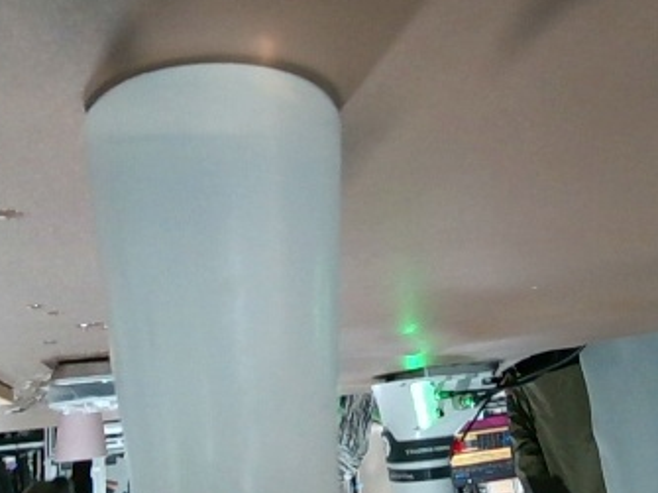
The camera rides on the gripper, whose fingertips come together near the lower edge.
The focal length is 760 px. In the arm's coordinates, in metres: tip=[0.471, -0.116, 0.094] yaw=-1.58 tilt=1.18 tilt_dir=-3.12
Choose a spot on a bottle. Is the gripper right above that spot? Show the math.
Bottle: pixel (219, 362)
Where the gripper would land: (302, 486)
Gap right in the picture ≈ -0.016 m
Gap up in the picture ≈ 0.003 m
Picture right, in the arm's axes = (cos(yaw), sin(yaw)) = (cos(-1.58), sin(-1.58)) = (-0.009, -1.000)
Picture up, in the arm's axes = (-sin(yaw), cos(yaw)) = (1.000, -0.009)
Move = gap right * picture right + gap up * picture up = -0.016 * (-0.009, -1.000) + 0.003 * (1.000, -0.009) = (0.003, 0.016) m
New position = tip + move = (0.471, -0.116) + (0.003, 0.016) = (0.474, -0.100) m
Distance to move = sqrt(0.003^2 + 0.016^2) = 0.016 m
Lined up (within 0.02 m)? 0.016 < 0.02, so yes
